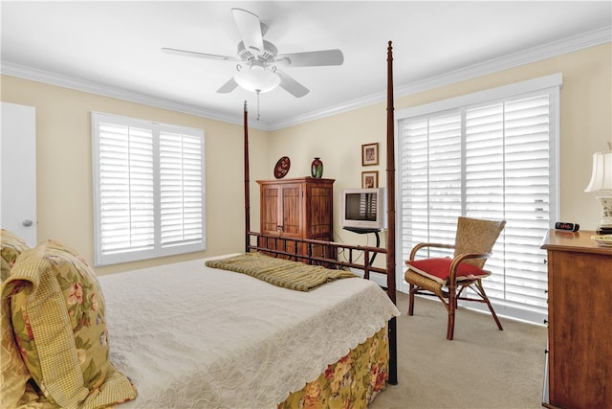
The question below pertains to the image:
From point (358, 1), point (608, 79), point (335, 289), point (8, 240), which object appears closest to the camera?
point (8, 240)

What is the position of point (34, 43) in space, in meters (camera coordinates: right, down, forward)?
(-2.25, -1.33, 2.50)

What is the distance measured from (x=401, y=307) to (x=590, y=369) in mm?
1830

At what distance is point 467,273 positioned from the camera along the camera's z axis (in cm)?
259

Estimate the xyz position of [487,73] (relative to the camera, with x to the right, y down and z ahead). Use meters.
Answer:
(1.81, -1.31, 3.01)

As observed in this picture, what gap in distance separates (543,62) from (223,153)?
395 cm

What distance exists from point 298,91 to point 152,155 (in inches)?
88.3

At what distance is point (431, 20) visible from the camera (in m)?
2.23

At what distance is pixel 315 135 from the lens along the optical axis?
4.62m

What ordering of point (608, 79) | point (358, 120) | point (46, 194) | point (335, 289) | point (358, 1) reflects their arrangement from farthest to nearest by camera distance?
1. point (358, 120)
2. point (46, 194)
3. point (608, 79)
4. point (358, 1)
5. point (335, 289)

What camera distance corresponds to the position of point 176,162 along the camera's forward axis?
13.4 ft

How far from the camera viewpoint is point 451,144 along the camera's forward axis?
3.25 m

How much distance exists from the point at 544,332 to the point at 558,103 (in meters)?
1.98

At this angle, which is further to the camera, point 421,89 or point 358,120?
point 358,120

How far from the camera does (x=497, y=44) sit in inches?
103

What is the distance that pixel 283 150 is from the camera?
510 cm

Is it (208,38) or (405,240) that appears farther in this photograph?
(405,240)

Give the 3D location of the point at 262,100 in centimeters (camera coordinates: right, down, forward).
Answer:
(-57, -137, 398)

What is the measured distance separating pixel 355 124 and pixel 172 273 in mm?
3023

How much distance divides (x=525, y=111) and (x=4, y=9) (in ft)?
13.6

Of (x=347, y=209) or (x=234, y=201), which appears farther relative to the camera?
(x=234, y=201)

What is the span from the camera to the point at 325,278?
1813 mm

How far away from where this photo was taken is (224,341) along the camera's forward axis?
1119 millimetres
